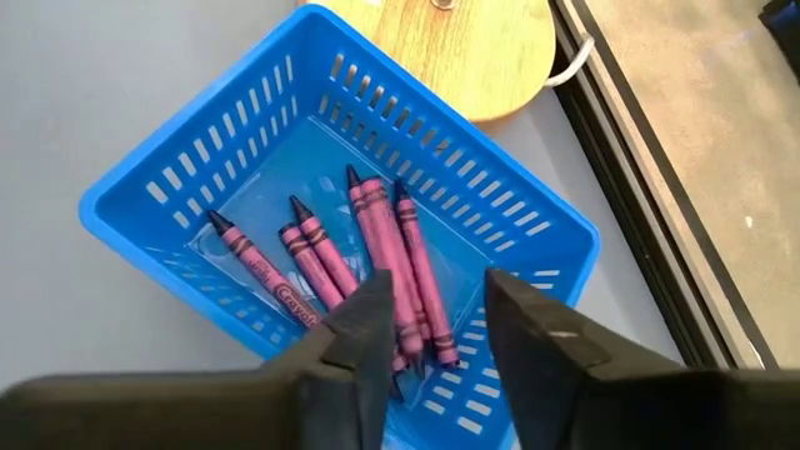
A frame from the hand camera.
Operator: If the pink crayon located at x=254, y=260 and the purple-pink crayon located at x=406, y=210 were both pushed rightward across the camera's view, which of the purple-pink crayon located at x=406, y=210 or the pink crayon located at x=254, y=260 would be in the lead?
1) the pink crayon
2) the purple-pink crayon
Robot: 2
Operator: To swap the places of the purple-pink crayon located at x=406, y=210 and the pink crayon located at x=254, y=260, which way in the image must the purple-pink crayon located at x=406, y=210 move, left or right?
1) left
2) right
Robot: 1
